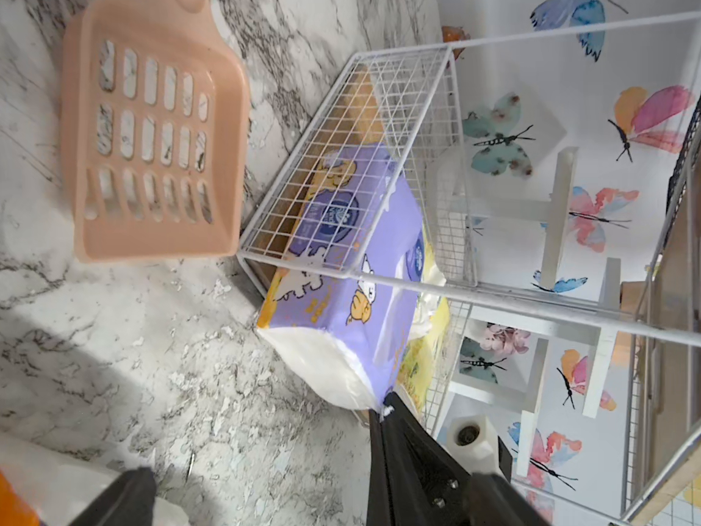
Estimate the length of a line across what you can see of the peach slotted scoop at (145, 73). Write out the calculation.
True size: about 8.4 cm
Edge pixels: (62, 75), (245, 71)
Size in pixels = sqrt((245 - 62)^2 + (75 - 71)^2) = 183 px
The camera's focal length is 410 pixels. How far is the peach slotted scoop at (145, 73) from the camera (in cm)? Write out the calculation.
Depth = focal length * true size / size in pixels = 410 * 8.4 / 183 = 18.8 cm
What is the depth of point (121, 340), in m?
0.20
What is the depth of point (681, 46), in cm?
44.8
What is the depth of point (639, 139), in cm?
54.4
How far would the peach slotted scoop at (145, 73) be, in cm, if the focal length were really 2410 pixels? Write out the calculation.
Depth = focal length * true size / size in pixels = 2410 * 8.4 / 183 = 110.6 cm
